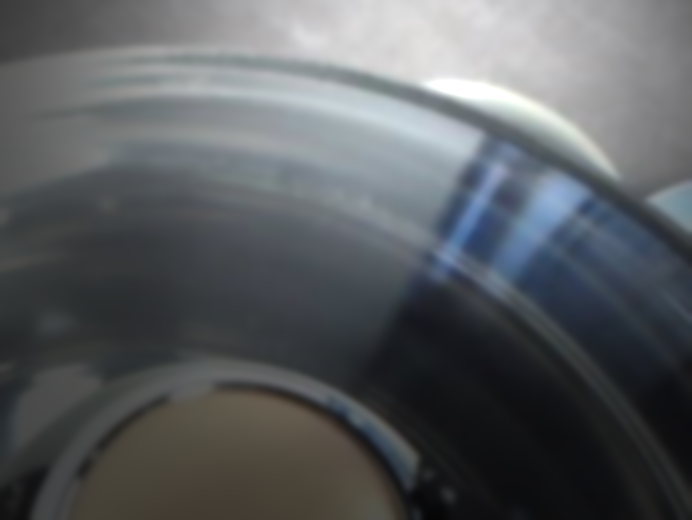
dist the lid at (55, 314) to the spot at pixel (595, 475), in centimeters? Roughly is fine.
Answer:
About 11 centimetres
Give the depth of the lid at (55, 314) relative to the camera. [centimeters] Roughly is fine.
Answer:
About 20 centimetres
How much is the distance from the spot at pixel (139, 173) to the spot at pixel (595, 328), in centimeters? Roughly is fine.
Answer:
About 9 centimetres
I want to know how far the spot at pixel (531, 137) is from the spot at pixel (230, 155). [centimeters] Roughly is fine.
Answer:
About 5 centimetres
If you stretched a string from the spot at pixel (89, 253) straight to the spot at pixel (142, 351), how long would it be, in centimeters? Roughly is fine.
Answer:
About 2 centimetres
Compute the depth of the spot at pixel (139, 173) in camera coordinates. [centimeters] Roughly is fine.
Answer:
About 19 centimetres
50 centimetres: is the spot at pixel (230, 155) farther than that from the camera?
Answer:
No
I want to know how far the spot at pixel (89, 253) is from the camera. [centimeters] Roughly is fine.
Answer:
About 19 centimetres
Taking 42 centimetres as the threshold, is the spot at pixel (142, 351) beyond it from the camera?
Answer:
No
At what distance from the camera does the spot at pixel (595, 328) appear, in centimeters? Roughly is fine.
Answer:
About 19 centimetres
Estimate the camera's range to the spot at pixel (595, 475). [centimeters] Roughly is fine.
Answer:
About 19 centimetres
